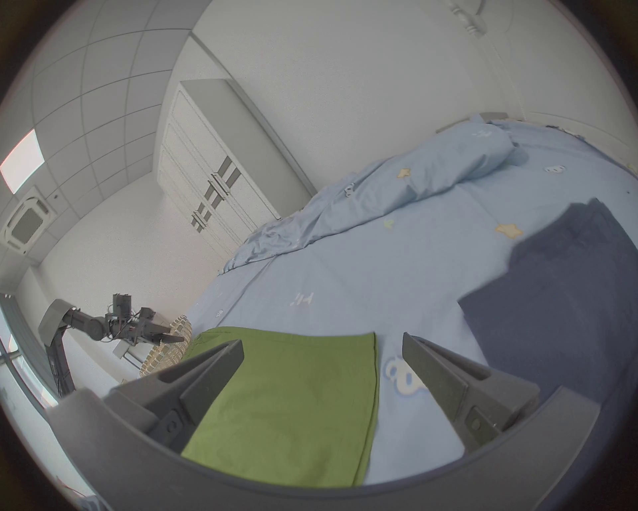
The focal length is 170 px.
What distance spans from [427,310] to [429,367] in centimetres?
11.5

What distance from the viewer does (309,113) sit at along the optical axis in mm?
1137

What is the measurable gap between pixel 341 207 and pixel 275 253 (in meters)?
0.314

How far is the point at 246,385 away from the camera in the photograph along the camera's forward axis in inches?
7.67

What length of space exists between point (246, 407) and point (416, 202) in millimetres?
470

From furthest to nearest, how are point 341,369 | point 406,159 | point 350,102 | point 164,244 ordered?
point 164,244 > point 350,102 > point 406,159 > point 341,369

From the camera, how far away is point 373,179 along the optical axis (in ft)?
1.460

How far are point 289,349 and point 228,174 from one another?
1446mm

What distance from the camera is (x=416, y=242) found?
245 mm

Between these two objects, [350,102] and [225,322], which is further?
[350,102]

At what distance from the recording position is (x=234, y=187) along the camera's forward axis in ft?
4.205

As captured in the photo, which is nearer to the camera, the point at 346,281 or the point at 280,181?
the point at 346,281

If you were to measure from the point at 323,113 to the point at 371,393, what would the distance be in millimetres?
1573

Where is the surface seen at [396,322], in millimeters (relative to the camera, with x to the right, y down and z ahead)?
(85, 71, 168)

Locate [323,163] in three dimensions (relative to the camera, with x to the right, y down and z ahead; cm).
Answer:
(4.5, -80.9, 139.7)

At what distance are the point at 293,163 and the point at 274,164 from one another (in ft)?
0.690

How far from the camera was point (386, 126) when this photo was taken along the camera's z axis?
100.0cm

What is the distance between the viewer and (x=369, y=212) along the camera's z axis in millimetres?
404

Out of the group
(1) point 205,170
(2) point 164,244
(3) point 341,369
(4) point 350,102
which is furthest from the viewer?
(2) point 164,244

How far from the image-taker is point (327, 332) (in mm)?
216

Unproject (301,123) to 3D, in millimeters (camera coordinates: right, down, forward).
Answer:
(-137, -1109, 1218)

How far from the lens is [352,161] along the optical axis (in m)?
1.286
